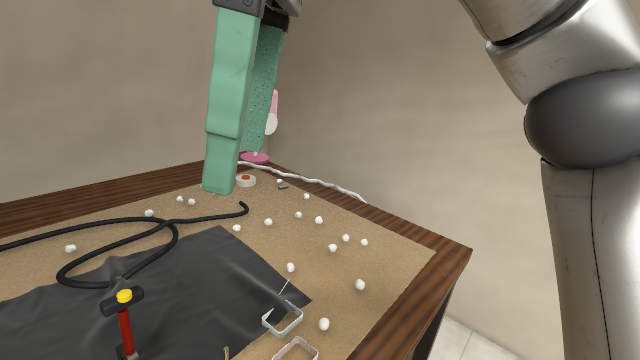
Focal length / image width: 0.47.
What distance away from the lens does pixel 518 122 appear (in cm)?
141.5

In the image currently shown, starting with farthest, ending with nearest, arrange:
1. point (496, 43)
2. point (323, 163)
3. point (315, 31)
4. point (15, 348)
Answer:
point (323, 163), point (315, 31), point (15, 348), point (496, 43)

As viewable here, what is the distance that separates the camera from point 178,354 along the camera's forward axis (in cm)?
68.5

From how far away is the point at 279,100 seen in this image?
2.319 metres

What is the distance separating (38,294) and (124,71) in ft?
3.868

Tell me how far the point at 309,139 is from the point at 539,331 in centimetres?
171.3

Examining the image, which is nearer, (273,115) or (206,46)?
(273,115)

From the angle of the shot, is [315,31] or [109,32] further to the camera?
[315,31]

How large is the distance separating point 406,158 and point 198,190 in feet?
3.708

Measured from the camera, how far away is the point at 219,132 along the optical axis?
0.167 meters

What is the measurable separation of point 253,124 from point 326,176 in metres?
1.952

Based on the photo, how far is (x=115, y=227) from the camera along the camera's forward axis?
1.083 m

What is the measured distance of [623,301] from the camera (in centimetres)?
18.6

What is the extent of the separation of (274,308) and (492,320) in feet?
4.802

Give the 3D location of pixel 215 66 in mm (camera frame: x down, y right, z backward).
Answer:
(-56, -52, -155)

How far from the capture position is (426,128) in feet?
5.525

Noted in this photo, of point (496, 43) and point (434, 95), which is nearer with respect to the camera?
point (496, 43)

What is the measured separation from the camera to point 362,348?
0.761 m

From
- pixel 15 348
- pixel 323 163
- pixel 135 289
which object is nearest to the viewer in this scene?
pixel 135 289

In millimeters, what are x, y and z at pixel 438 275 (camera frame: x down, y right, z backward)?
(322, 400, -1053)

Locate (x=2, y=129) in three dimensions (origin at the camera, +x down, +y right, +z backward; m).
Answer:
(-0.210, -1.318, -1.295)

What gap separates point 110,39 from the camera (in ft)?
4.856

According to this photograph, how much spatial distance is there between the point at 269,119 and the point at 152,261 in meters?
1.002
